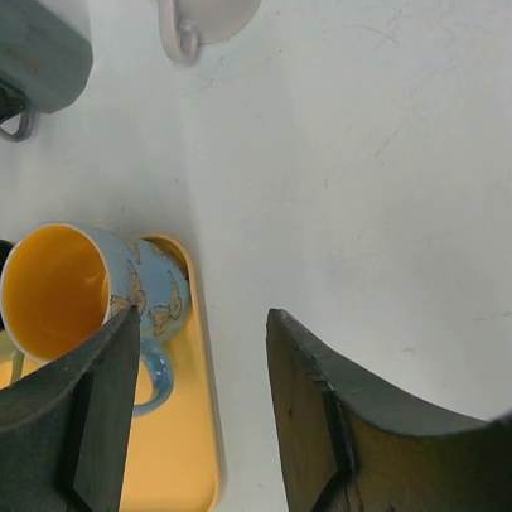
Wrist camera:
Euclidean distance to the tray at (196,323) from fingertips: 22 cm
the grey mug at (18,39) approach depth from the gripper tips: 29 cm
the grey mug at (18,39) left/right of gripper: left
